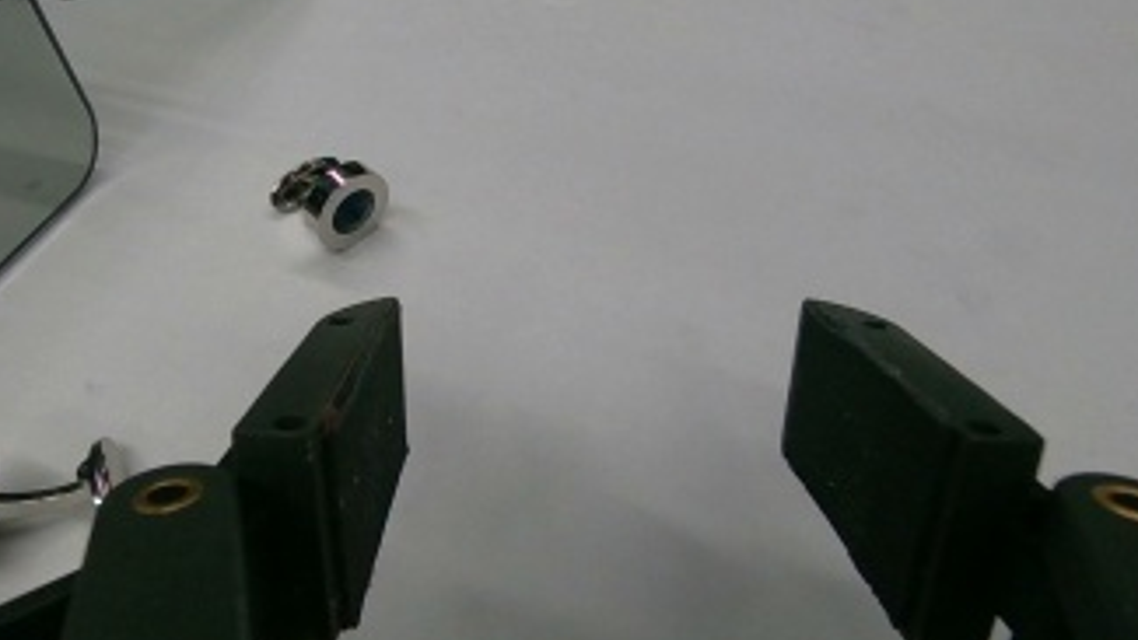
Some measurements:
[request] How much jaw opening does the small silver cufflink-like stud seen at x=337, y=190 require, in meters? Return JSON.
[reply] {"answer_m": 0.021}
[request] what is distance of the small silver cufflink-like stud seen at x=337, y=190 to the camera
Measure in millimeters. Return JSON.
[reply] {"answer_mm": 148}
